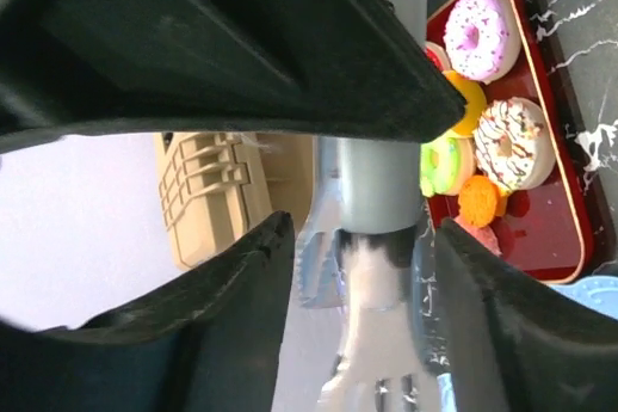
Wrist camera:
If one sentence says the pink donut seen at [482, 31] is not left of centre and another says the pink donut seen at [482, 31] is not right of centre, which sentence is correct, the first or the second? the first
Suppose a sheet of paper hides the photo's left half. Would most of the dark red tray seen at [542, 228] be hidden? no
